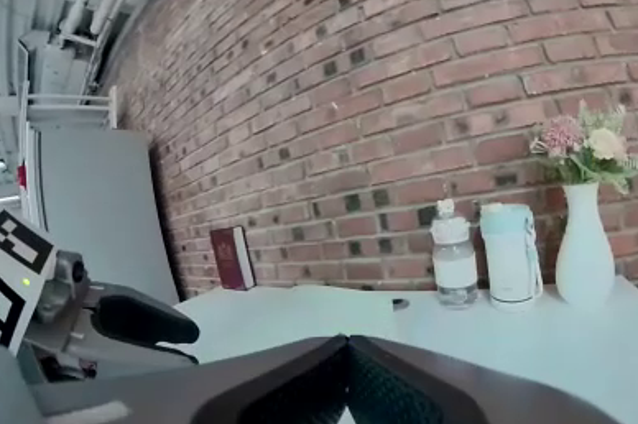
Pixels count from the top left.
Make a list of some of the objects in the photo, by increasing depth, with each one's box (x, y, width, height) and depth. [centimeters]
white blue tumbler: [480, 202, 63, 109]; 34.6 cm
clear glass bottle: [431, 199, 47, 110]; 41.1 cm
dark red book: [210, 227, 45, 64]; 78.4 cm

